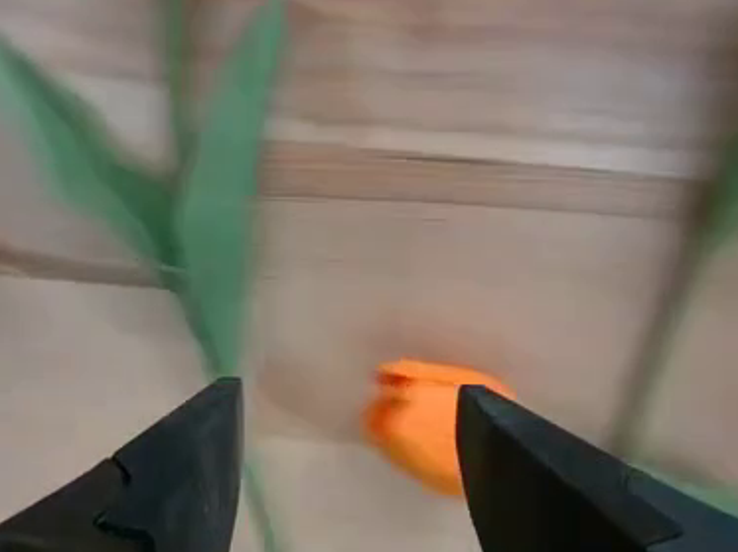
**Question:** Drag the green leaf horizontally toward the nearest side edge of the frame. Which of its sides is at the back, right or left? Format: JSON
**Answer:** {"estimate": "right"}

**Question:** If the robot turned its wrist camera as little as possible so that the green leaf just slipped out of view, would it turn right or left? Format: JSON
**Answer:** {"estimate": "right"}

